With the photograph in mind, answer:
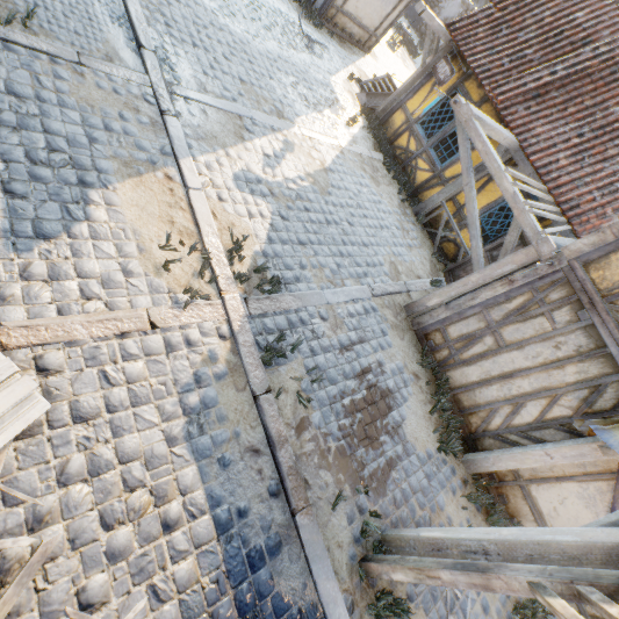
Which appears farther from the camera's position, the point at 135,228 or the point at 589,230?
the point at 589,230

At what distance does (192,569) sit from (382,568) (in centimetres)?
231

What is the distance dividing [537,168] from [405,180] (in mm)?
3306

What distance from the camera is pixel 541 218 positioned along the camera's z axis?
29.1 ft

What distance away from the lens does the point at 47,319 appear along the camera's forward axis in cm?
356

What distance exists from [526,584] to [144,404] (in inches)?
156

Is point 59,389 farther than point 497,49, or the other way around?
point 497,49

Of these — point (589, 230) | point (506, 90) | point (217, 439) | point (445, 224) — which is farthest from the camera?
point (445, 224)

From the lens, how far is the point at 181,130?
580cm

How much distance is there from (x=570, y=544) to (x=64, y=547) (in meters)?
4.53

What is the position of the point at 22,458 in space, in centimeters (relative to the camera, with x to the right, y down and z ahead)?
(-243, 125, 307)

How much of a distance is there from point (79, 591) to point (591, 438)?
6.84 metres

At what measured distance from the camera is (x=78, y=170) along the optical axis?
4413 millimetres

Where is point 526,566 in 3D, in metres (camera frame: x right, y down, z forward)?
(1.99, 2.36, 3.64)

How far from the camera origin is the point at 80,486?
10.7 ft

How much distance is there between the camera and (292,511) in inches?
177

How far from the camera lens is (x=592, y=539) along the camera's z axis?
11.9 feet

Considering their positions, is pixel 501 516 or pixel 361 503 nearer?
pixel 361 503

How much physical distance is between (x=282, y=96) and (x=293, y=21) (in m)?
4.36

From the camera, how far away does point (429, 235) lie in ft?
34.9

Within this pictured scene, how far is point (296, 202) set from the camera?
282 inches

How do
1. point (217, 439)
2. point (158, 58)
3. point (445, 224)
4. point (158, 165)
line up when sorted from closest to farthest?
point (217, 439), point (158, 165), point (158, 58), point (445, 224)

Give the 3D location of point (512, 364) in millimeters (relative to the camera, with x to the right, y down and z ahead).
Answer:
(3589, 953, 6851)
